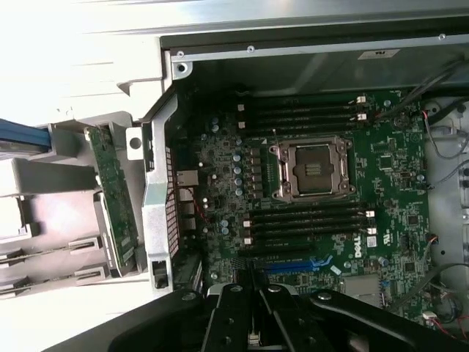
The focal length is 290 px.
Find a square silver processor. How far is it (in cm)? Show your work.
Location: (313, 168)
Opposite edges: (279, 172), (347, 166)
Size in the image = √((347 − 279)² + (172 − 166)²) = 68 px
Physical size ≈ 8.3 cm
Distance from the camera = focal length × physical size ÷ size in the image = 290 × 8.3 ÷ 68 = 35.4 cm
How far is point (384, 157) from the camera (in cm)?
35.5
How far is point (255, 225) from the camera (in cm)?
34.9
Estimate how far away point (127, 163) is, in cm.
36.3
